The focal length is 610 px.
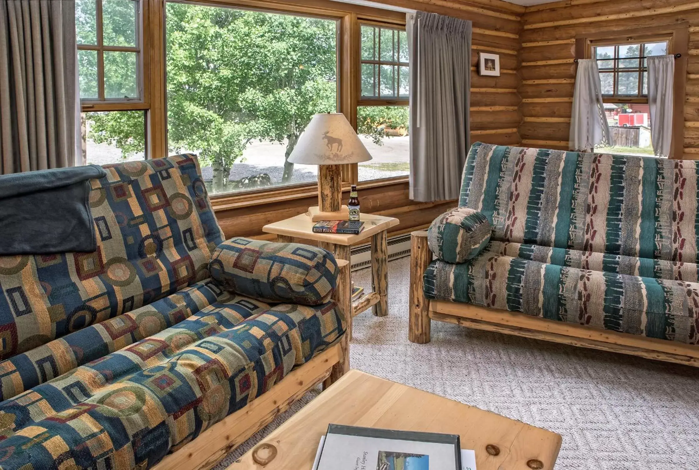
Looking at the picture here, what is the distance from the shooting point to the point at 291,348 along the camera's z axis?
206cm

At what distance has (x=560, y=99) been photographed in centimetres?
589

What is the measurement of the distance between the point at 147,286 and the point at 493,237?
183 centimetres

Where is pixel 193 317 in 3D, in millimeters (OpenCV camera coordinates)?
(-563, 297, 2217)

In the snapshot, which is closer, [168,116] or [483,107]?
[168,116]

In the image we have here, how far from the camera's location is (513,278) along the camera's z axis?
2.76 m

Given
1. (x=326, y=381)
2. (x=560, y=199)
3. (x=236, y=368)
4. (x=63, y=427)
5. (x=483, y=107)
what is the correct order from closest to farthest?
(x=63, y=427) → (x=236, y=368) → (x=326, y=381) → (x=560, y=199) → (x=483, y=107)

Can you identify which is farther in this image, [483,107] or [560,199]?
[483,107]

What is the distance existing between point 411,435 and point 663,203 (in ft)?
7.28

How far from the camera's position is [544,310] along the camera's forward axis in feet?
8.87

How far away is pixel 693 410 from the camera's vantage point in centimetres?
241

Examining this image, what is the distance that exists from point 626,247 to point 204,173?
2.36m

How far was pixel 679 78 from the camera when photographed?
515 centimetres

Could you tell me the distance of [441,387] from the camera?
2.59 metres

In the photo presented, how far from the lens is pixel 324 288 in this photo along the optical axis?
7.35 ft

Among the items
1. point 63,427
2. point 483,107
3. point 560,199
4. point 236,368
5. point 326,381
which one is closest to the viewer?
point 63,427

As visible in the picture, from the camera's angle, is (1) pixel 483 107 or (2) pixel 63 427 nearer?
(2) pixel 63 427

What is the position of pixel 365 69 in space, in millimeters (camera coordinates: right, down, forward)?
(120, -1210, 4488)

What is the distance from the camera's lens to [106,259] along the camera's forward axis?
7.18 feet

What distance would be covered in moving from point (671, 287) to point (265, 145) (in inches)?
97.4

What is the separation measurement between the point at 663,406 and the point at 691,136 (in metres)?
3.53

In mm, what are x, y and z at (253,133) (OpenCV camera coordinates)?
(-602, -640, 3863)

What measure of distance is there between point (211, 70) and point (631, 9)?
152 inches
